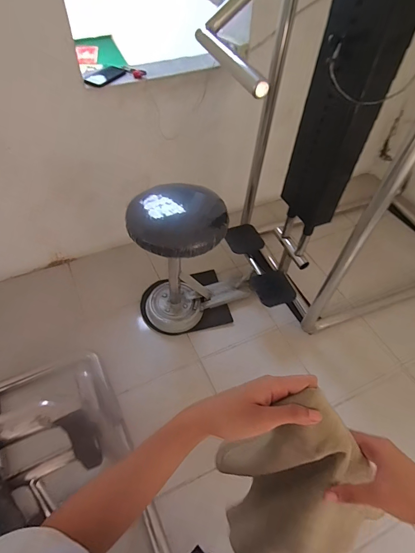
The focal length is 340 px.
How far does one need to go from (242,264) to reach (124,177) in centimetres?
71.9

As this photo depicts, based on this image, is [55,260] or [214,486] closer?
[214,486]

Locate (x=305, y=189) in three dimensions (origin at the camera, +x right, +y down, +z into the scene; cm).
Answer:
(36.3, -32.1, 126.6)

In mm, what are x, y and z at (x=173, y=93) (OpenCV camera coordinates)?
(-137, -738, 1384)

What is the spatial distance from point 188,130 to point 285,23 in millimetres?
573

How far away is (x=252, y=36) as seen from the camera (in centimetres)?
137.8

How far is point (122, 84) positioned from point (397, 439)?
5.883 feet

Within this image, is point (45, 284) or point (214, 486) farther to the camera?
point (45, 284)

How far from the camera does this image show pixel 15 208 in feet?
4.90

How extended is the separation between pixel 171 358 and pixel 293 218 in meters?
0.79

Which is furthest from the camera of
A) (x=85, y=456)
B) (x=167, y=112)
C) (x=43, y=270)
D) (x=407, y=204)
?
(x=407, y=204)

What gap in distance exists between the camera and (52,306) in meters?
1.54

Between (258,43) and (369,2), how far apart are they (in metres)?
0.67

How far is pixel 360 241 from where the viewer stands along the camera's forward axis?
1.05 m

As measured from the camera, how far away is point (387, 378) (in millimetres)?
1406

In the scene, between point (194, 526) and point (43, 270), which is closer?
point (194, 526)

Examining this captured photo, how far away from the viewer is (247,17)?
4.489ft

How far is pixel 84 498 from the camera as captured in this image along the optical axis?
0.31 m

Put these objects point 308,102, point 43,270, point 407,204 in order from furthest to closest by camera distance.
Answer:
point 407,204 > point 43,270 > point 308,102

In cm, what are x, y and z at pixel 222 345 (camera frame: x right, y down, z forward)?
(6.7, 30.8, 147.9)

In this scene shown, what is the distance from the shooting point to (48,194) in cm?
154.7

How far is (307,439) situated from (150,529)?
0.98m
